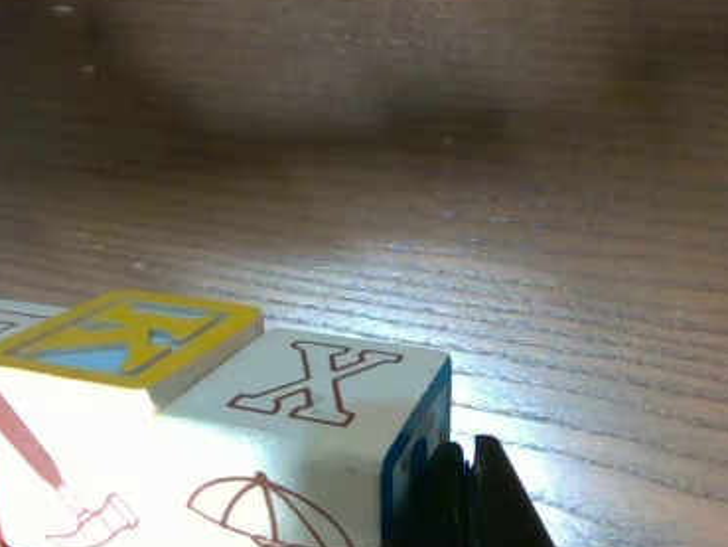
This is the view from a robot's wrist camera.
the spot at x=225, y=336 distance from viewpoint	99mm.
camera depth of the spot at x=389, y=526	79mm.
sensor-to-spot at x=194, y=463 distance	83mm.
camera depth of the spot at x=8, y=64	199mm.
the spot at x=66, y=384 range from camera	87mm.
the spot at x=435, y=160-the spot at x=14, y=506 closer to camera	The spot at x=14, y=506.
